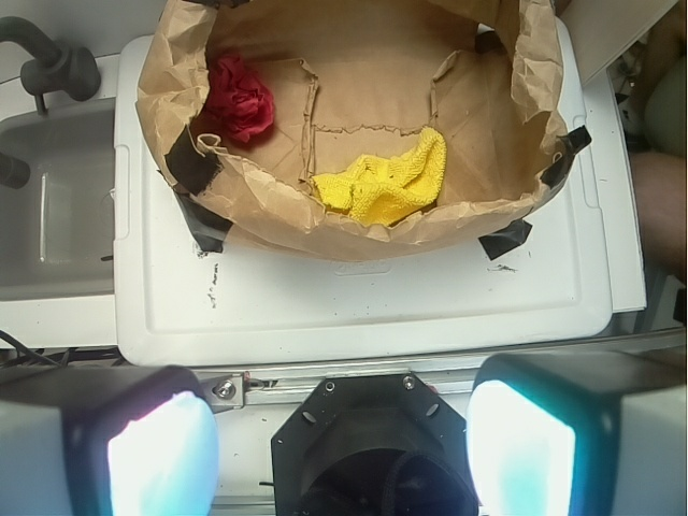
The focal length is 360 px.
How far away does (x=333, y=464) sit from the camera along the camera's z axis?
0.199 m

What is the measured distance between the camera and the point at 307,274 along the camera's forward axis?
0.290m

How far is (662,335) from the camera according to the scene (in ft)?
0.900

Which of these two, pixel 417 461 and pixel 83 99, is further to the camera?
pixel 83 99

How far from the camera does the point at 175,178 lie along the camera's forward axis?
0.185m

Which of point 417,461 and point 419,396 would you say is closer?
point 417,461

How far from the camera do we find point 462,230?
0.174m

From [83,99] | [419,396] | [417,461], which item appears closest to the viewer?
[417,461]

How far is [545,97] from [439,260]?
13.6cm

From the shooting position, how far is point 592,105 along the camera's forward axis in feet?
0.990

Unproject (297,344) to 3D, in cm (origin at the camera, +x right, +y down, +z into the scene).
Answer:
(-2.4, 6.5, 28.3)

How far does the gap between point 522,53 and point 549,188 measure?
9.5 cm

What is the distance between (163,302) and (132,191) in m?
0.101

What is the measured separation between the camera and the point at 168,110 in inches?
7.31

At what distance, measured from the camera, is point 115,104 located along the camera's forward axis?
0.317m

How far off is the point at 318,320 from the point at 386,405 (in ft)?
0.270

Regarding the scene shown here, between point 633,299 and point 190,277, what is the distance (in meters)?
0.373

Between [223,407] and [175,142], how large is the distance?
0.639ft

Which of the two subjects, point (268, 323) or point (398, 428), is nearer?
point (398, 428)

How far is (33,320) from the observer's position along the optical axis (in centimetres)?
30.6

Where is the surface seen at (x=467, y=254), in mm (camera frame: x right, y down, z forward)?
(114, -7, 287)

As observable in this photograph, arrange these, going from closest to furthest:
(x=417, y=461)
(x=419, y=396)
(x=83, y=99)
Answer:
(x=417, y=461), (x=419, y=396), (x=83, y=99)

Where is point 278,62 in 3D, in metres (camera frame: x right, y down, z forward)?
(-0.041, -0.173, 0.300)
